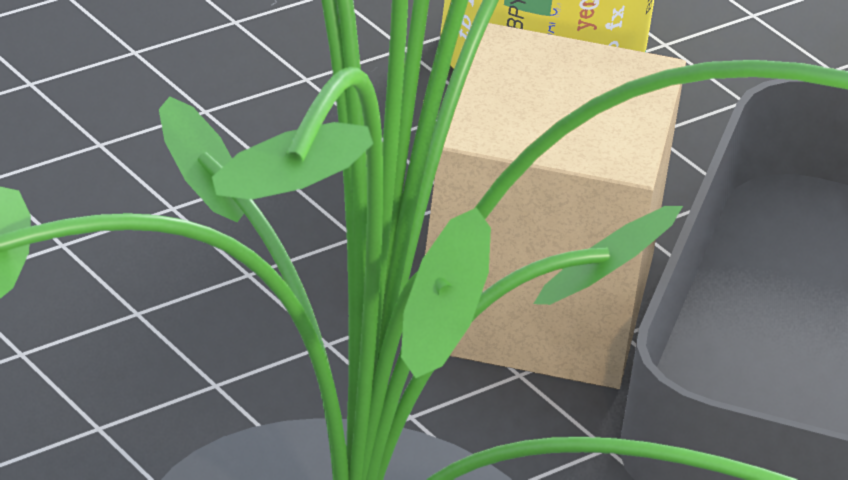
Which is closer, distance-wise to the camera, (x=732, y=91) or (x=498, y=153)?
(x=498, y=153)

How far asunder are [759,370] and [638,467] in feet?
0.259

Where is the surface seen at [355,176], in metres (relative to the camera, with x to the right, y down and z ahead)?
(-0.018, -0.016, 0.949)

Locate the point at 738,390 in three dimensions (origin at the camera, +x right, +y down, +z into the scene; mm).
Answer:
(108, 52, 1266)

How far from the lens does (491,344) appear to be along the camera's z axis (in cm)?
126.4

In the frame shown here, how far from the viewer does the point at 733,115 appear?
1335 mm

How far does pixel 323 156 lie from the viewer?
2.544 feet

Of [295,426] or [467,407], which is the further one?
[467,407]

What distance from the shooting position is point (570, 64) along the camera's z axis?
1.276 meters

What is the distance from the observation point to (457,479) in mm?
1044

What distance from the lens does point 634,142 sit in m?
1.239

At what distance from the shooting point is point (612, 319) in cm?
124.9

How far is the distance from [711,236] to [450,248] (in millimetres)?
434

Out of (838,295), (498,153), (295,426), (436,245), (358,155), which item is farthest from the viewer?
(838,295)

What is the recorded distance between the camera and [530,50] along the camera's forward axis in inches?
50.42

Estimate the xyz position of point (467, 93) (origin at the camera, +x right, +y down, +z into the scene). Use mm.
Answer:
(15, -50, 1253)

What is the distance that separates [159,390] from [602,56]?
19.5 cm

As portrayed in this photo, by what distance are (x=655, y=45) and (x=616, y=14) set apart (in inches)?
2.88

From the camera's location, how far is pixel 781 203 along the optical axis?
1.366 m

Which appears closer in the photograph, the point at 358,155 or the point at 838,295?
the point at 358,155

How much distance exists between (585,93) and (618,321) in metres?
0.079

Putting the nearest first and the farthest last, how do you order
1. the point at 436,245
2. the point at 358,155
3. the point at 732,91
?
the point at 358,155
the point at 436,245
the point at 732,91

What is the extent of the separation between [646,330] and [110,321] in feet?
0.615
